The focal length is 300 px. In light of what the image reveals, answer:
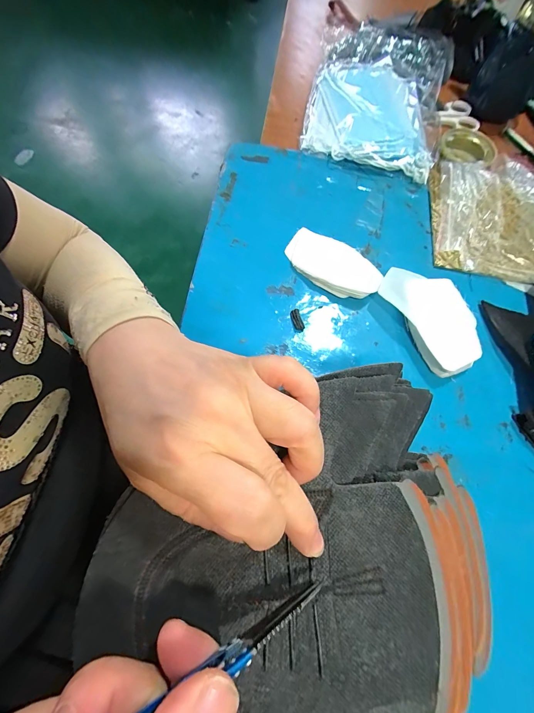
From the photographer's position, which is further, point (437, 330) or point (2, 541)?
point (437, 330)

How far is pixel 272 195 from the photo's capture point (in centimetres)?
34.9

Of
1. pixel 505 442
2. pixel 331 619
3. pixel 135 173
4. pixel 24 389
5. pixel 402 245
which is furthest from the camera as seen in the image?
pixel 135 173

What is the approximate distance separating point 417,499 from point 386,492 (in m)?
0.018

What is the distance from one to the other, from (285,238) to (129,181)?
1.946m

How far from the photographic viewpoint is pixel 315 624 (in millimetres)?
138

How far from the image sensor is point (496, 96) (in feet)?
1.517

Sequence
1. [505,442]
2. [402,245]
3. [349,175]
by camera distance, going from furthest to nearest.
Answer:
[349,175], [402,245], [505,442]

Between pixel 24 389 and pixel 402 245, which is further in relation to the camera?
pixel 402 245

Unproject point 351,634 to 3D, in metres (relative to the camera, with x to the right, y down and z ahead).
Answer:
(0.039, 0.129, 0.137)

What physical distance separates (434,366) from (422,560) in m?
0.172

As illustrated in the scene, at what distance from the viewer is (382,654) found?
135 mm

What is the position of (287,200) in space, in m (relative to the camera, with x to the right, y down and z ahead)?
(0.024, -0.182, 0.347)

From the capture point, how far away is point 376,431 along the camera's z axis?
0.562ft

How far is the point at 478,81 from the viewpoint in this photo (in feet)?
1.523

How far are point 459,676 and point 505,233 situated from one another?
0.410m

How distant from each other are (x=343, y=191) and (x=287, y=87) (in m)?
0.230

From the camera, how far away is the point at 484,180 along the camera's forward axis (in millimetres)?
361

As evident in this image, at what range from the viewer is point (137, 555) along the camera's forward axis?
0.149 meters

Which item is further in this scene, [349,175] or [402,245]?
[349,175]

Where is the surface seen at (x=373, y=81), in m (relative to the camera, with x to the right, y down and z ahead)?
(0.152, -0.393, 0.424)

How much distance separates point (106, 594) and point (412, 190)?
48.6 cm

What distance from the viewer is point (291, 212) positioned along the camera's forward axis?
1.117 feet
